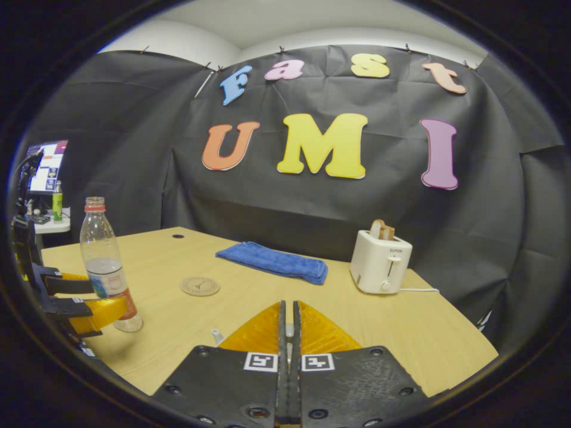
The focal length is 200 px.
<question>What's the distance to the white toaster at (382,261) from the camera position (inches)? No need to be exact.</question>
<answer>16 inches</answer>
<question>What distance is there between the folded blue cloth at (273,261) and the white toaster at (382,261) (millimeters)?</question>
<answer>327 millimeters</answer>
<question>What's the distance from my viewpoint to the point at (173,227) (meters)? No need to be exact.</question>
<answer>0.88 meters</answer>
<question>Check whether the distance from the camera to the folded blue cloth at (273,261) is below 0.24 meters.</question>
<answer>No</answer>
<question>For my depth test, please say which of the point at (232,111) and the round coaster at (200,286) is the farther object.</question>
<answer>The point at (232,111)</answer>
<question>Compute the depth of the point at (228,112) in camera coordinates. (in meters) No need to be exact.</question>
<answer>0.90 meters</answer>
